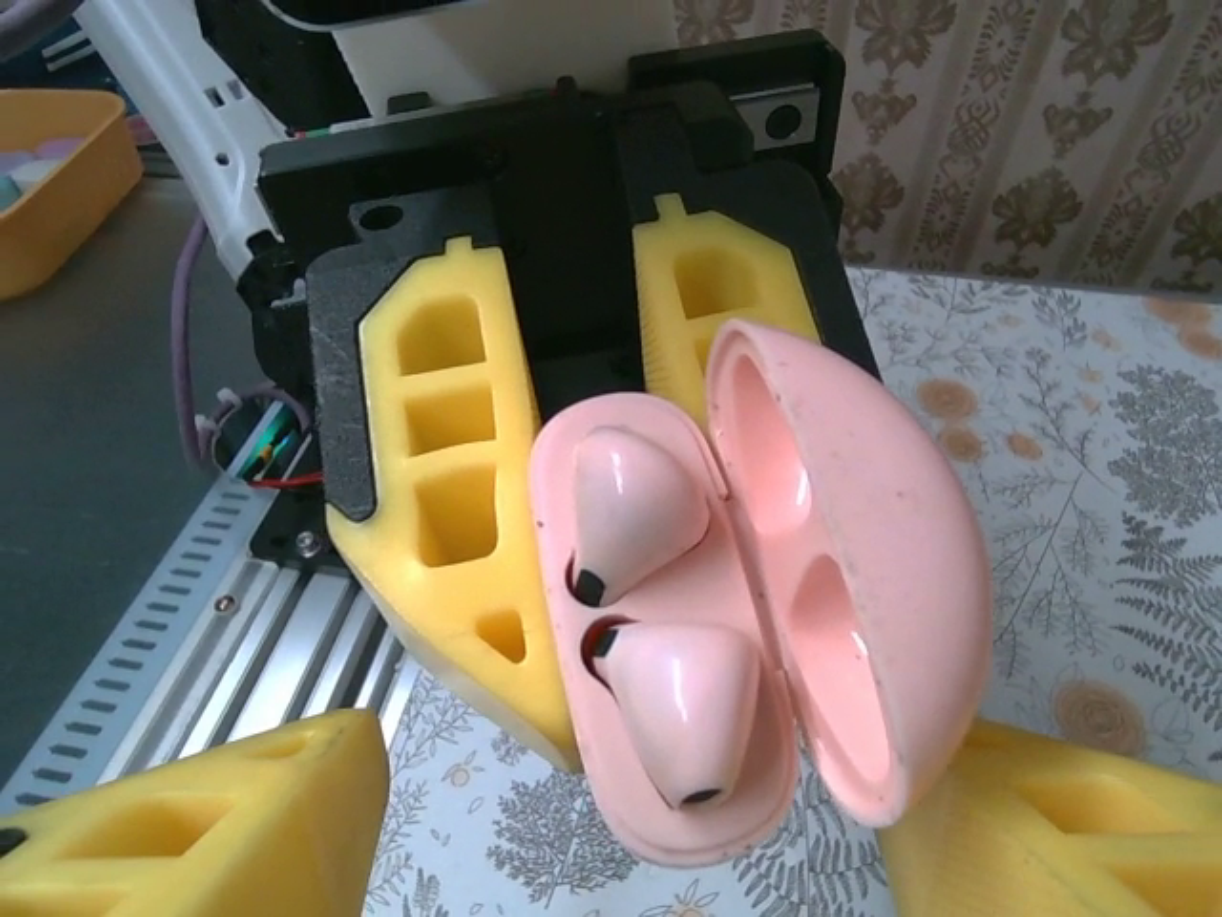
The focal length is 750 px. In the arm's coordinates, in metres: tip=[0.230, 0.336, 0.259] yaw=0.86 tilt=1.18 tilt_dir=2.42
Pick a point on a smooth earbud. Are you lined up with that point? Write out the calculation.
Smooth earbud: pixel (642, 511)
Where the gripper would land if it went straight down: (626, 742)
Gap right in the picture ≈ 0.001 m
Gap up in the picture ≈ 0.007 m
Picture right, in the arm's axes = (cos(yaw), sin(yaw)) = (cos(0.86), sin(0.86)) = (0.652, 0.758)
Picture up, in the arm's axes = (-sin(yaw), cos(yaw)) = (-0.758, 0.652)
Move = gap right × picture right + gap up × picture up = 0.001 × (0.652, 0.758) + 0.007 × (-0.758, 0.652) = (-0.005, 0.005) m
Goal = tip + move = (0.230, 0.336) + (-0.005, 0.005) = (0.225, 0.341) m
Length of the move = √((-0.005)² + 0.005²) = 0.007 m
Lined up (within 0.02 m)? 0.007 < 0.02, so yes
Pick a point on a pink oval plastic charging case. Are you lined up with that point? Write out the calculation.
Pink oval plastic charging case: pixel (842, 554)
Where the gripper would land if it went straight down: (626, 742)
Gap right in the picture ≈ 0.016 m
Gap up in the picture ≈ -0.002 m
Picture right, in the arm's axes = (cos(yaw), sin(yaw)) = (cos(0.86), sin(0.86)) = (0.652, 0.758)
Picture up, in the arm's axes = (-sin(yaw), cos(yaw)) = (-0.758, 0.652)
Move = gap right × picture right + gap up × picture up = 0.016 × (0.652, 0.758) + (-0.002) × (-0.758, 0.652) = (0.012, 0.011) m
Goal = tip + move = (0.230, 0.336) + (0.012, 0.011) = (0.242, 0.347) m
Length of the move = √(0.012² + 0.011²) = 0.016 m
Lined up (within 0.02 m)? 0.016 < 0.02, so yes
